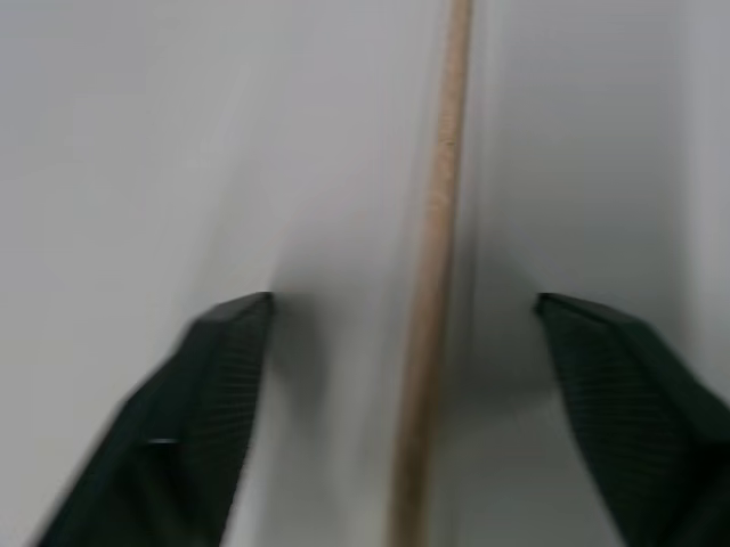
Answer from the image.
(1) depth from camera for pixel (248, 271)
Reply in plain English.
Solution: Maybe 10.6 centimetres.
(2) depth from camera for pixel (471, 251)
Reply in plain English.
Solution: Maybe 10.5 centimetres.
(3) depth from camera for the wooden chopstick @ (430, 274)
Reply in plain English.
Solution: Maybe 10.4 centimetres.
